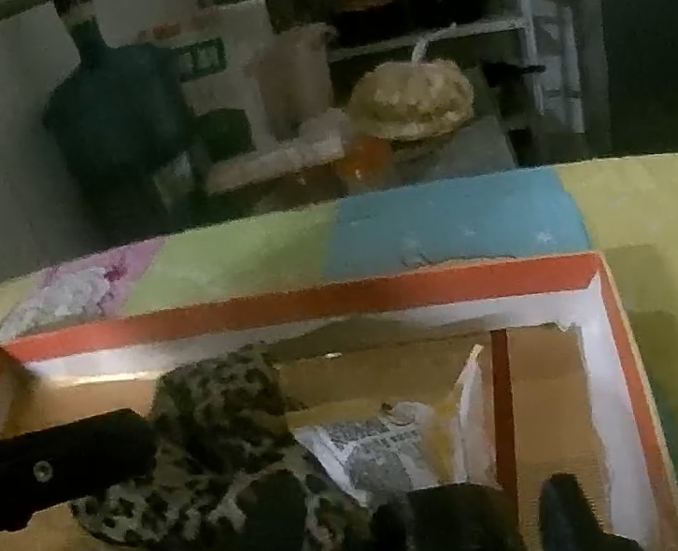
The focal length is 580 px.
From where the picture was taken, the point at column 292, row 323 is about 9 inches away.
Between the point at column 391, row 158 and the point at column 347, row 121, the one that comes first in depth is the point at column 391, row 158.
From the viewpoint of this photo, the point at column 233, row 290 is 12 inches away.
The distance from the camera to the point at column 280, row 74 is 51 inches.
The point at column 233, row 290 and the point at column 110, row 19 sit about 47 inches from each other.
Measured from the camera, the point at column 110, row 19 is 47 inches away.
